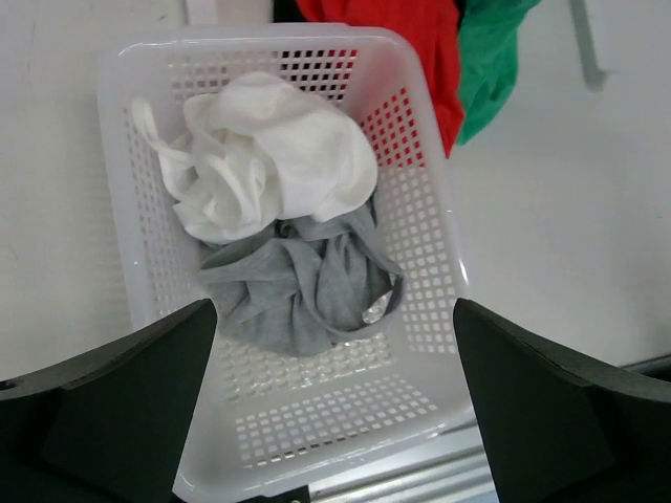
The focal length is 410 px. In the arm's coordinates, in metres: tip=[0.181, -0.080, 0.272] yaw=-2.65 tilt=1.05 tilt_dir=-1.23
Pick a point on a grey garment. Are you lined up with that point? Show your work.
Grey garment: pixel (291, 287)
Going straight down, the gripper lands at: (272, 312)
Gap right in the image: about 0.015 m
Gap up in the image: about 0.022 m
Image right, in the arm's axes = (cos(yaw), sin(yaw)) = (cos(-2.65), sin(-2.65)) = (-0.882, -0.472)
Image up, in the arm's axes = (-sin(yaw), cos(yaw)) = (0.472, -0.882)
Move = gap right * image right + gap up * image up = 0.015 * (-0.882, -0.472) + 0.022 * (0.472, -0.882) = (-0.003, -0.026) m
New position = tip + move = (0.181, -0.080) + (-0.003, -0.026) = (0.178, -0.106) m
Length of the move = sqrt((-0.003)^2 + (-0.026)^2) = 0.026 m
Lined up (within 0.02 m)? 0.026 >= 0.02, so no
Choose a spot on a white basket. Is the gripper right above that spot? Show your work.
White basket: pixel (280, 423)
Going straight down, the gripper lands at: (272, 312)
Gap right in the image: about 0.006 m
Gap up in the image: about -0.096 m
Image right, in the arm's axes = (cos(yaw), sin(yaw)) = (cos(-2.65), sin(-2.65)) = (-0.882, -0.472)
Image up, in the arm's axes = (-sin(yaw), cos(yaw)) = (0.472, -0.882)
Move = gap right * image right + gap up * image up = 0.006 * (-0.882, -0.472) + (-0.096) * (0.472, -0.882) = (-0.051, 0.082) m
New position = tip + move = (0.181, -0.080) + (-0.051, 0.082) = (0.130, 0.002) m
Length of the move = sqrt((-0.051)^2 + 0.082^2) = 0.097 m
Lined up (within 0.02 m)? 0.097 >= 0.02, so no
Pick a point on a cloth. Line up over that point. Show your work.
Cloth: pixel (268, 152)
Going straight down, the gripper lands at: (272, 312)
Gap right in the image: about -0.015 m
Gap up in the image: about 0.112 m
Image right, in the arm's axes = (cos(yaw), sin(yaw)) = (cos(-2.65), sin(-2.65)) = (-0.882, -0.472)
Image up, in the arm's axes = (-sin(yaw), cos(yaw)) = (0.472, -0.882)
Move = gap right * image right + gap up * image up = -0.015 * (-0.882, -0.472) + 0.112 * (0.472, -0.882) = (0.066, -0.092) m
New position = tip + move = (0.181, -0.080) + (0.066, -0.092) = (0.247, -0.172) m
Length of the move = sqrt(0.066^2 + (-0.092)^2) = 0.113 m
Lined up before the move (within 0.02 m)? 0.113 >= 0.02, so no
